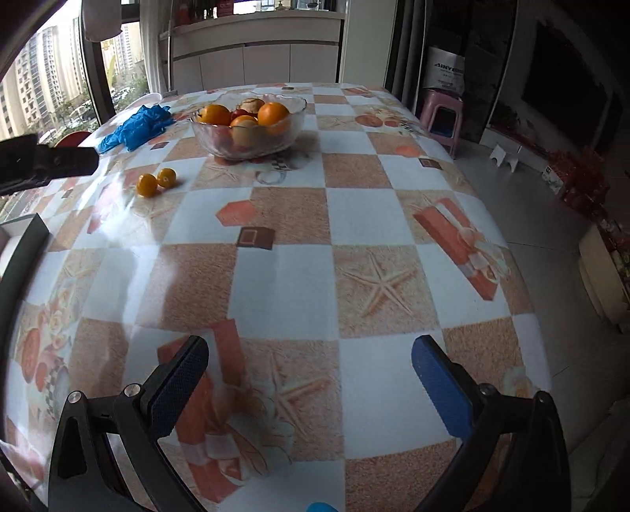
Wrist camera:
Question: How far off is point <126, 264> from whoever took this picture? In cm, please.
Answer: 14.6 centimeters

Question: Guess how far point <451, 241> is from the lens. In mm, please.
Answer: 164 millimeters

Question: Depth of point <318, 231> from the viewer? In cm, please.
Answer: 16.9 centimeters

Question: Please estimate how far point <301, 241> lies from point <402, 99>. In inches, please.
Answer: 59.4 inches

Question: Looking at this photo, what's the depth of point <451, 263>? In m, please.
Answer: 0.152 meters

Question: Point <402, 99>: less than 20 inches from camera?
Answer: no

